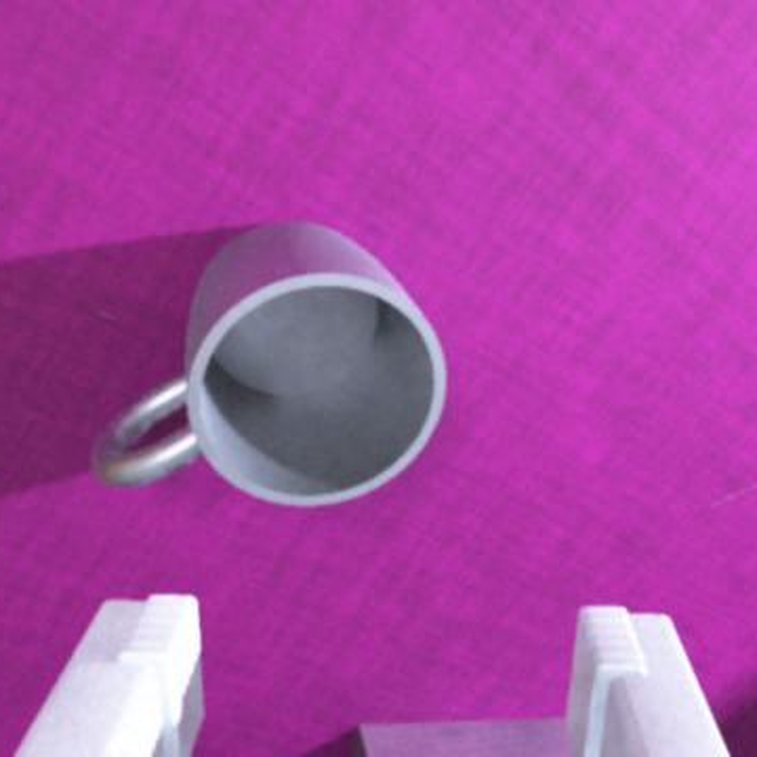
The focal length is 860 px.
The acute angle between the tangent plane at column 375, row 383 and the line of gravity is 5 degrees.
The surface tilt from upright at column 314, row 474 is 0 degrees.
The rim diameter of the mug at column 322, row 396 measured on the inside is 6.7 cm.
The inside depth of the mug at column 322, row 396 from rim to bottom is 6.1 cm.
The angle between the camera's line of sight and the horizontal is 61 degrees.
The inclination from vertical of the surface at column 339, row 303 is 90 degrees.
